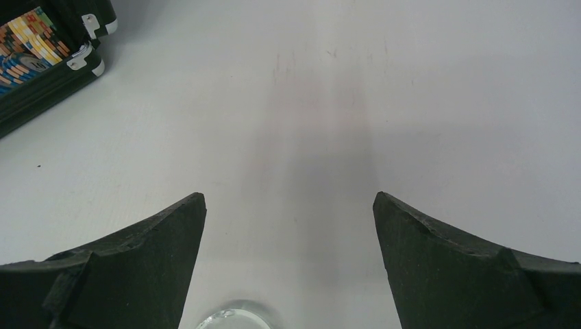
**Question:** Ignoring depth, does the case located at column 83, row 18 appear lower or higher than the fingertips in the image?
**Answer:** The case located at column 83, row 18 is higher in the image.

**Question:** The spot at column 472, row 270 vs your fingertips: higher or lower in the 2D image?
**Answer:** The spot at column 472, row 270 is lower in the 2D image.

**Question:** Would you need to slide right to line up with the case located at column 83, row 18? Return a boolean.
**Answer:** False

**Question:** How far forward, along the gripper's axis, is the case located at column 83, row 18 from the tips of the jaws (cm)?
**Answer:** 18.2 cm from the fingertips.

